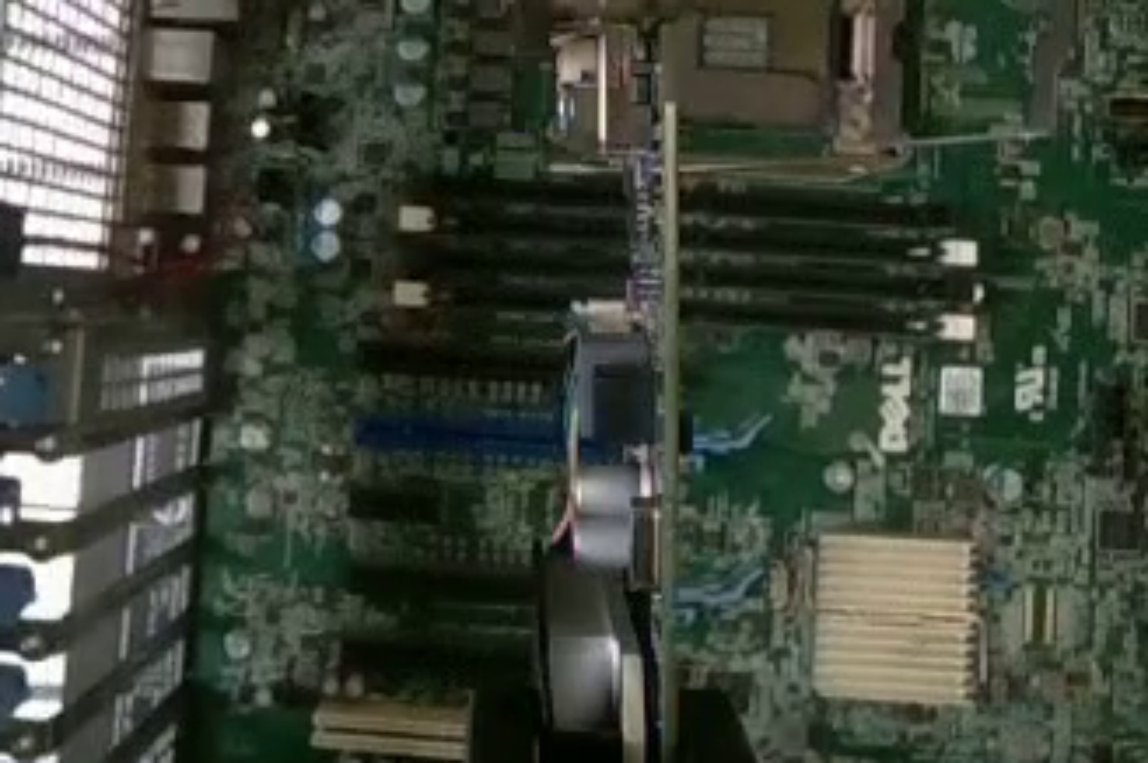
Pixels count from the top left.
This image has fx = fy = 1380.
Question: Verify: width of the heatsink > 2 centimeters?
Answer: Yes.

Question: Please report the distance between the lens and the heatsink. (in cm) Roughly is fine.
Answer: 37 centimeters.

